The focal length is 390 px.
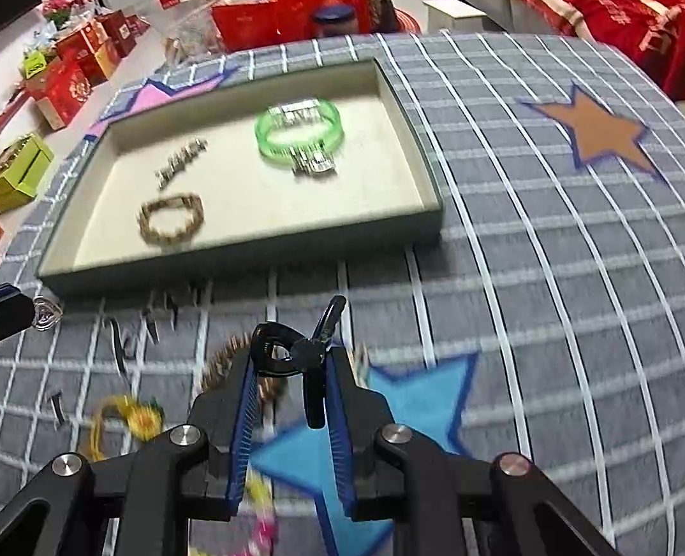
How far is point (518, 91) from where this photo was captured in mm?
343

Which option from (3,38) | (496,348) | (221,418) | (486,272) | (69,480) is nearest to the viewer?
(69,480)

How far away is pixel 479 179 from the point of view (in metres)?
0.276

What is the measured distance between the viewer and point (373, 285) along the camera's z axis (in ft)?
0.769

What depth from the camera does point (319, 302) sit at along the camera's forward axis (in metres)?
0.232

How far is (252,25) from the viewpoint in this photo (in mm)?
675

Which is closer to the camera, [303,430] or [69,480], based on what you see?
[69,480]

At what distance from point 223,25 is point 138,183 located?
0.593 meters

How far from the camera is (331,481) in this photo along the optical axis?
0.174 m

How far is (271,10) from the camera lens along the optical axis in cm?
63.5

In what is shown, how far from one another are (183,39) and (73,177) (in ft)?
1.894

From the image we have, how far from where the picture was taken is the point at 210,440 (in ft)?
0.242

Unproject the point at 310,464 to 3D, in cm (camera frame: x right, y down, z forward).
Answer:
(-1.4, 9.3, 18.0)

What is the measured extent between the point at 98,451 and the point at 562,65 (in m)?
0.582

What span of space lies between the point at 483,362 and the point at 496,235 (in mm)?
89

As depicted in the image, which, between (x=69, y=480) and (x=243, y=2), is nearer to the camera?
(x=69, y=480)

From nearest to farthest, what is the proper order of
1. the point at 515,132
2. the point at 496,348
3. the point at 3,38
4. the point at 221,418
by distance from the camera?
the point at 221,418 < the point at 496,348 < the point at 515,132 < the point at 3,38

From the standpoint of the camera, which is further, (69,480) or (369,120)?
(369,120)

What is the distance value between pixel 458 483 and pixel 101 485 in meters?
0.071

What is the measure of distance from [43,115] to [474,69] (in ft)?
7.808

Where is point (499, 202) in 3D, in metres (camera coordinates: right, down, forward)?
(0.113, -0.052, 0.261)

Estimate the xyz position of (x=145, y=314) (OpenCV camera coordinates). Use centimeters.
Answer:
(-13.1, 2.5, 23.9)

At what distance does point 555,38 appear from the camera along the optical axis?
415 millimetres
